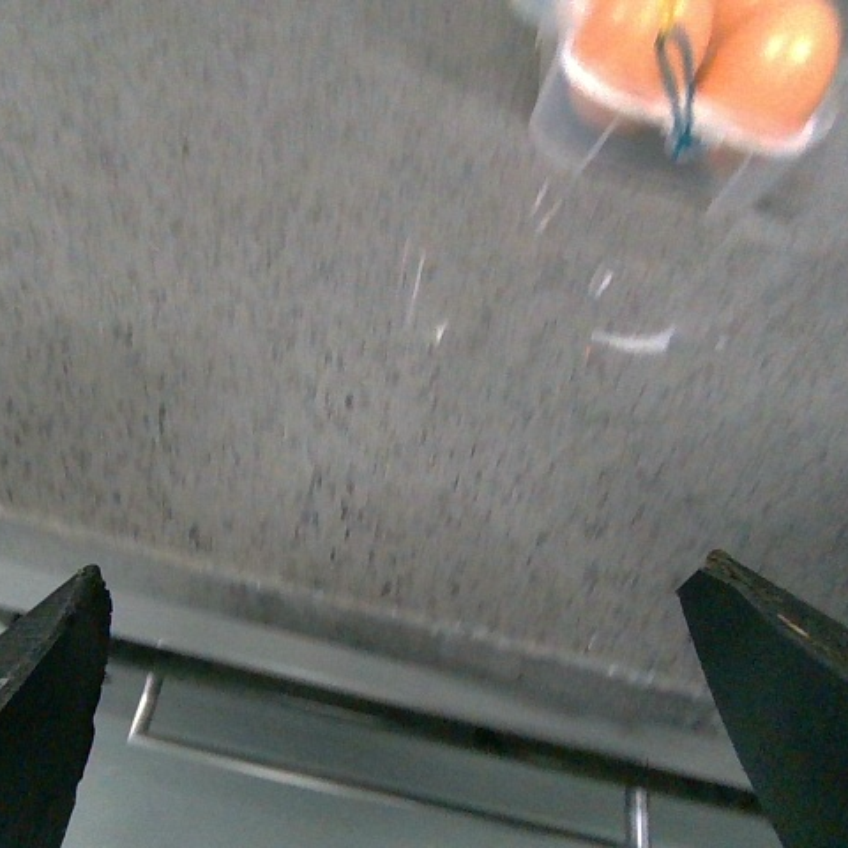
What left-right shift would put the TCP in line with the egg at pixel (767, 75)? No need to be exact.
Answer: Probably 14 cm to the right.
Going 40 cm along the direction the fingers point: short of the egg at pixel (767, 75) still? Answer yes or no.
Answer: no
How much up-down offset separates the egg at pixel (767, 75) from the TCP's approach line in the tool frame? No need to be exact.
Answer: Should be 6 cm up.
